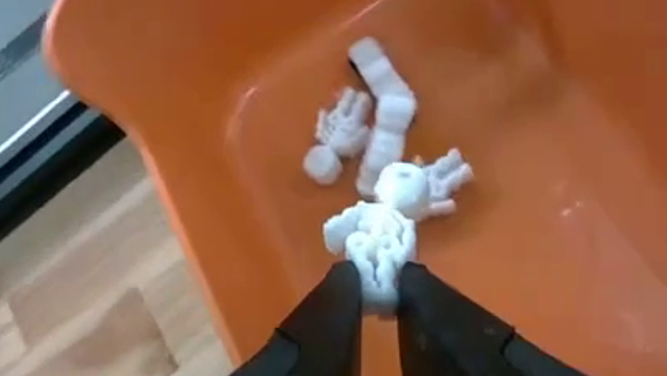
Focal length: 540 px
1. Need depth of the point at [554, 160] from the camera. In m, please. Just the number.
0.174
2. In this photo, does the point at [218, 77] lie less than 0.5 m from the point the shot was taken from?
yes
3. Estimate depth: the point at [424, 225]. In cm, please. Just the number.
18.0
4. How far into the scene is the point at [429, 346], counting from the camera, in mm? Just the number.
78
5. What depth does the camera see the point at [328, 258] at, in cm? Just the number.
18.6
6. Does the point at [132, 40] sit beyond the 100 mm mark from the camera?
yes
